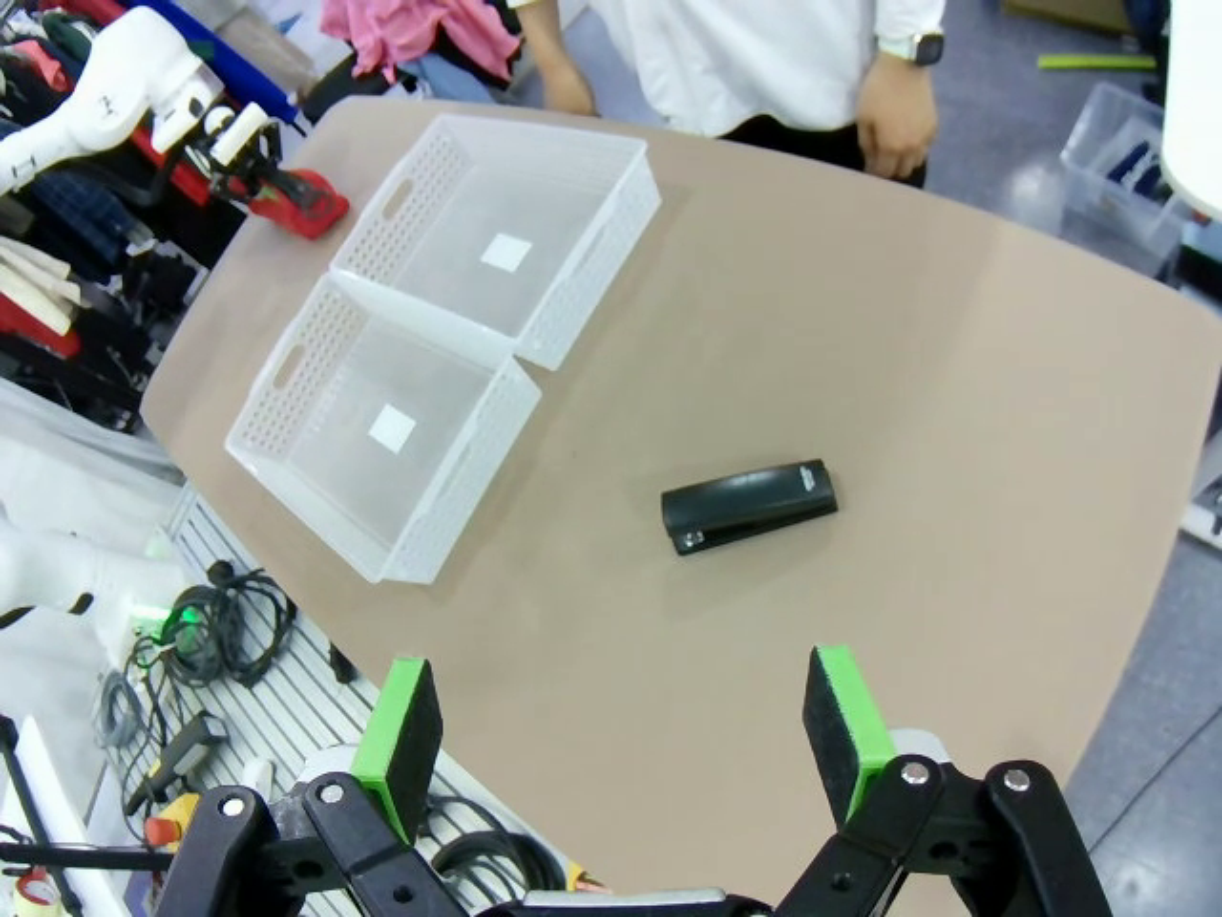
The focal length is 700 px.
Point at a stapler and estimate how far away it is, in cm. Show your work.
Pixel: (749, 507)
Opposite edges: (664, 526), (831, 484)
Size in pixels = √((831 - 664)² + (526 - 484)²) = 172 px
Physical size ≈ 11.4 cm
Distance from the camera = focal length × physical size / size in pixels = 700 × 11.4 / 172 = 46.4 cm
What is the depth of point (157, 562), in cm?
91.3
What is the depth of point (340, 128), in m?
0.916
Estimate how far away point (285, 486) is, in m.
0.624
